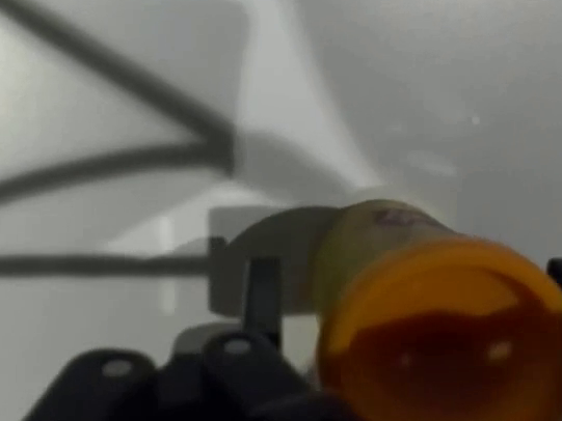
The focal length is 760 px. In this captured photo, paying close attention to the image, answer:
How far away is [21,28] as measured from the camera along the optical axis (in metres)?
0.169

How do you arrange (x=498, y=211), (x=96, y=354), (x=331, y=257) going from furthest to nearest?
(x=498, y=211)
(x=331, y=257)
(x=96, y=354)

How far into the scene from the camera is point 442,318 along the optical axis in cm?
15.0

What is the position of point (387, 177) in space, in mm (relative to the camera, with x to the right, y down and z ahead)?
(27, -8, 191)

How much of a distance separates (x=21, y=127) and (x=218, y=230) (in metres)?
0.053

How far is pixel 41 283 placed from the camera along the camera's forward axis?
0.187 metres

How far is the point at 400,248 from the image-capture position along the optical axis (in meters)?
0.144

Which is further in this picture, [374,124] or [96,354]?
[374,124]

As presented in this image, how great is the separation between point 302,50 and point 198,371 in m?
0.087

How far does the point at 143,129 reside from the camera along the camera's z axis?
0.588 feet

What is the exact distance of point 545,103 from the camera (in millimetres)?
190

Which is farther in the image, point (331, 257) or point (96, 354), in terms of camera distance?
point (331, 257)

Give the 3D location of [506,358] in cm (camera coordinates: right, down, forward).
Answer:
(4.5, 2.9, 15.1)

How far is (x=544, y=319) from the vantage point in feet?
0.477

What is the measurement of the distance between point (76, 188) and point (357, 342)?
0.260 feet

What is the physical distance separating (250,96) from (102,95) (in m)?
0.035

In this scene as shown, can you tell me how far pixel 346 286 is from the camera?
0.148 m

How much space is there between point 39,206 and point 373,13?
91 millimetres

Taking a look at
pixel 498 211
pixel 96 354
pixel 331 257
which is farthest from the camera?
pixel 498 211

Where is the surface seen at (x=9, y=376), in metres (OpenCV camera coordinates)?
(-0.069, 0.042, 0.193)

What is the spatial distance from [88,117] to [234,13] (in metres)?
0.042

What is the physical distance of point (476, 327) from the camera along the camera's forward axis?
151 mm
